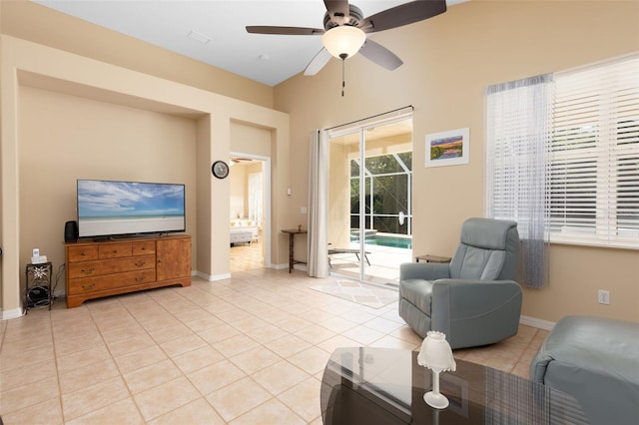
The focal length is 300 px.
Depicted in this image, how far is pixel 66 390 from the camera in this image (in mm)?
1933

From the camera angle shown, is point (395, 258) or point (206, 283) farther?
point (395, 258)

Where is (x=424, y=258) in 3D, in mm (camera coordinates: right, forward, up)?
(1257, 3523, -554)

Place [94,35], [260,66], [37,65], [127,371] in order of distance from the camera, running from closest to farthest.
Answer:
[127,371] → [37,65] → [94,35] → [260,66]

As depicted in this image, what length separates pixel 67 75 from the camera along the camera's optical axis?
342cm

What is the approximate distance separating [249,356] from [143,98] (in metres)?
3.67

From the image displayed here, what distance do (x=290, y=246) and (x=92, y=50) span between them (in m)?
4.11

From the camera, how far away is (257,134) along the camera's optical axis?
5.61m

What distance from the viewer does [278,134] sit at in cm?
567

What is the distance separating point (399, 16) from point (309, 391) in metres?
2.69

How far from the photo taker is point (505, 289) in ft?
8.19

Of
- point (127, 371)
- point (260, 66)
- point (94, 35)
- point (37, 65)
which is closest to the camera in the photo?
point (127, 371)

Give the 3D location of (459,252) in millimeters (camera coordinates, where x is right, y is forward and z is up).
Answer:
(1469, 3094, -424)

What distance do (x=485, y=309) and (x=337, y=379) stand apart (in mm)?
1573

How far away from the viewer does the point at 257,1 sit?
3574 millimetres

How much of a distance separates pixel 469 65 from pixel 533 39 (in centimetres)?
61

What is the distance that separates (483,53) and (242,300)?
408 centimetres

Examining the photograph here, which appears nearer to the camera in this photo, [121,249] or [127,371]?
[127,371]

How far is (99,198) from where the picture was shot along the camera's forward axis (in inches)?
148

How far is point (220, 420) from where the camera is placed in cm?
167

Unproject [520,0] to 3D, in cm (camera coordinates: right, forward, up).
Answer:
(206, 302, 217)

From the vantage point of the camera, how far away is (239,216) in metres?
10.4

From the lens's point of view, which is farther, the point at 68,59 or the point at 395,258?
the point at 395,258
